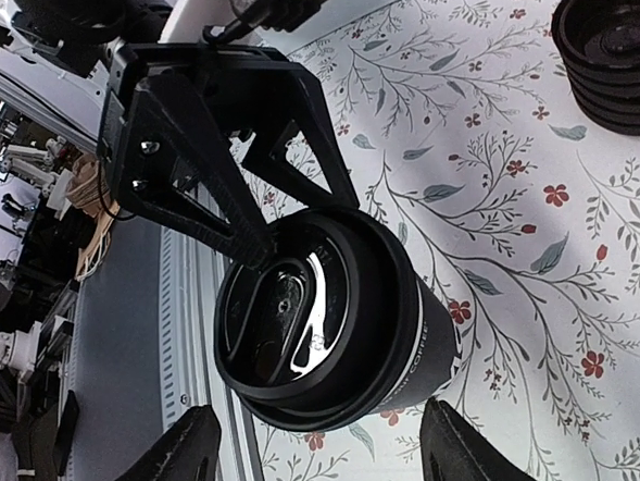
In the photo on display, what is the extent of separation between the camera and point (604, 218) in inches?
6.82

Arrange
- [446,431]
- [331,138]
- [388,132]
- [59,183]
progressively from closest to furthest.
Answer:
[446,431] → [331,138] → [388,132] → [59,183]

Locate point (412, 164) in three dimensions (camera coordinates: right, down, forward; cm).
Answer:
(7.3, -5.9, 28.1)

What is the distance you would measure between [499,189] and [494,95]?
3.42 inches

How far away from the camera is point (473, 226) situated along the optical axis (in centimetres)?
22.9

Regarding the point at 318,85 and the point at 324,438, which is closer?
the point at 318,85

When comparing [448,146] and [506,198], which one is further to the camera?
[448,146]

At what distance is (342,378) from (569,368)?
13.7 cm

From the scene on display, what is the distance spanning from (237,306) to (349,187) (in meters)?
0.077

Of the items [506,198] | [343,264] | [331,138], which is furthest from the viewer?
[506,198]

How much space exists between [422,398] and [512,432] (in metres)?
0.056

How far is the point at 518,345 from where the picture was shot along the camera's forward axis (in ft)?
0.596

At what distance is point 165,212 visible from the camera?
0.146 metres

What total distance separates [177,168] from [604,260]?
0.227m

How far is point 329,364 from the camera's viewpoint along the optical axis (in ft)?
0.351

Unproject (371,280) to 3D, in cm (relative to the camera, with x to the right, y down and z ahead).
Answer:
(1.6, 1.2, 11.4)

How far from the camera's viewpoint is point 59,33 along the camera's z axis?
147 millimetres

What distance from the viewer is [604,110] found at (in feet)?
0.534

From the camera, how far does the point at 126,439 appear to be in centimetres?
37.7

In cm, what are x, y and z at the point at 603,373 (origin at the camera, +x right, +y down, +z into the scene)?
(14.7, 7.0, 14.5)

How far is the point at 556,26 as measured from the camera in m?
0.163

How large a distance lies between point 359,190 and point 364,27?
248 millimetres
